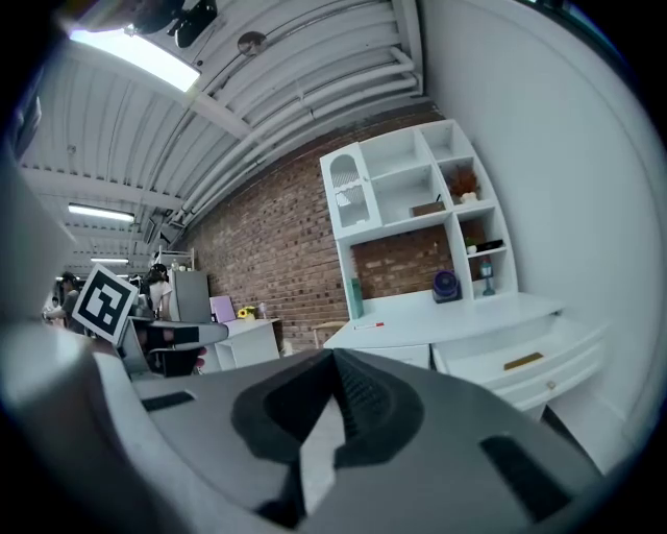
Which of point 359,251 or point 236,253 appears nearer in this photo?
point 359,251

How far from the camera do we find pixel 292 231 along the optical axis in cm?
147.1

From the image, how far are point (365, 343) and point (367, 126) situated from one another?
71.14 inches

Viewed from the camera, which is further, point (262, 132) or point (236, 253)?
point (236, 253)

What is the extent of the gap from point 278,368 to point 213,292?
8.839 ft

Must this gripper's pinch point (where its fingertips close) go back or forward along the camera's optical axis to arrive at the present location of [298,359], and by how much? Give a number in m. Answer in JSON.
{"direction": "back", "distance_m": 0.021}

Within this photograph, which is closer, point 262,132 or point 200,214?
point 262,132

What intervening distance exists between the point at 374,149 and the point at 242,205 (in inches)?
67.45

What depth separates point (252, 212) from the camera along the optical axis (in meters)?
1.706

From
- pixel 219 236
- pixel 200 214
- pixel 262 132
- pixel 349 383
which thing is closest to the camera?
pixel 349 383

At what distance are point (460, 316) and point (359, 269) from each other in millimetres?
778

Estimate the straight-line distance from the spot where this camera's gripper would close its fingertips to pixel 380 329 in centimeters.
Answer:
64.6

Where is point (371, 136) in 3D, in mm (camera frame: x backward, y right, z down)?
(-1185, 344, -1253)

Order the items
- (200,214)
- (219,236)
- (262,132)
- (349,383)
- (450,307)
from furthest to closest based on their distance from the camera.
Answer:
(200,214)
(219,236)
(262,132)
(450,307)
(349,383)

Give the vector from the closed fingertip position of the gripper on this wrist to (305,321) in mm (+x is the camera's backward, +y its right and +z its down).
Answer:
(-1297, -260, 426)

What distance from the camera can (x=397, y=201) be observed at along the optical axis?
40.90 inches

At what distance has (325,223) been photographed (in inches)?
52.74

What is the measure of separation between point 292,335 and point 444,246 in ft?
5.022

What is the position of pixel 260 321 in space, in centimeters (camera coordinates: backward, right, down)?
(-143.2, -74.0, 51.2)

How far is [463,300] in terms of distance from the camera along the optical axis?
759 millimetres

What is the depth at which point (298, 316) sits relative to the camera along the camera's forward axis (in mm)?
1433

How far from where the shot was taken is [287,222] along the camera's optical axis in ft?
4.914

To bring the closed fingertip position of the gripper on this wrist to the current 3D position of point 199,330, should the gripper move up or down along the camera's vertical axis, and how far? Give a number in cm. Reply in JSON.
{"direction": "down", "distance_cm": 2.2}

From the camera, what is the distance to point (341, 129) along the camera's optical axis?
1299 millimetres

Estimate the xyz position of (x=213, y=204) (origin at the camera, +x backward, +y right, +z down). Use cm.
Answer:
(-207.4, -197.8, -106.2)

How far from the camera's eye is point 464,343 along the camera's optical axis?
1.352ft

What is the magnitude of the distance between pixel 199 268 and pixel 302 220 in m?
2.251
